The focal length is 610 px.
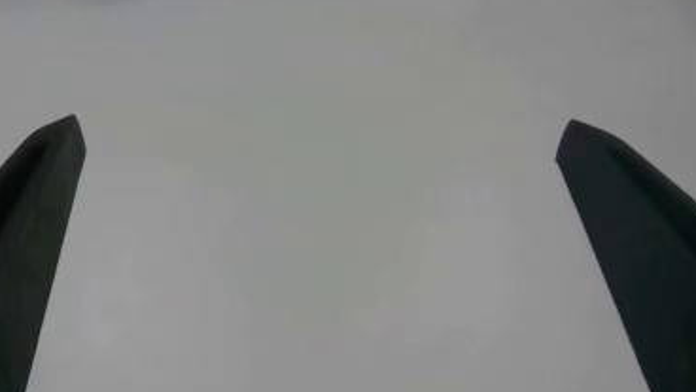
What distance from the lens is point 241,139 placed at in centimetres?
33.3

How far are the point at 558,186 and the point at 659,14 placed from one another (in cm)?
20.4

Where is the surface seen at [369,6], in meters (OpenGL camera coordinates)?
(0.015, 0.136, -0.436)

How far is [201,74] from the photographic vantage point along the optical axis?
37.2cm

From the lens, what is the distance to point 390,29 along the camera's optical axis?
0.417 meters

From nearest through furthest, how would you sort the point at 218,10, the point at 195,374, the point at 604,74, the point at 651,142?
the point at 195,374 → the point at 651,142 → the point at 604,74 → the point at 218,10

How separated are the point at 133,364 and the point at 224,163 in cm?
11.8

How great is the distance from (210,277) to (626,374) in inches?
6.72

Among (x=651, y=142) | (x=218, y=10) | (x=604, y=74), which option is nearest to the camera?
(x=651, y=142)

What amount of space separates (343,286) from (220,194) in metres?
0.081

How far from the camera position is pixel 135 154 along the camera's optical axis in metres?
0.320

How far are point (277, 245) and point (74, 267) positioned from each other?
0.305ft

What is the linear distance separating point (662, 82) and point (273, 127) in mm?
236

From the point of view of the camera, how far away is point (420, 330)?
0.258m

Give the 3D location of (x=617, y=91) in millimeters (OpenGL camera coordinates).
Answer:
(157, 62, -379)

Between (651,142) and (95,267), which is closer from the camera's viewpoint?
(95,267)

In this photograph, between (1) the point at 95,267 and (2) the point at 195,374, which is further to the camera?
(1) the point at 95,267

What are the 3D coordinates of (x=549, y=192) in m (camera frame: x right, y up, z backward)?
(0.098, 0.002, -0.317)

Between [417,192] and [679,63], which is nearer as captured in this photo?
[417,192]

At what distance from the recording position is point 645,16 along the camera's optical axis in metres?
0.439

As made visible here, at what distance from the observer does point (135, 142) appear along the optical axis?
32.7 centimetres

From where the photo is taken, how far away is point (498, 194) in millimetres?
315

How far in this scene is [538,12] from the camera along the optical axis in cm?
43.9
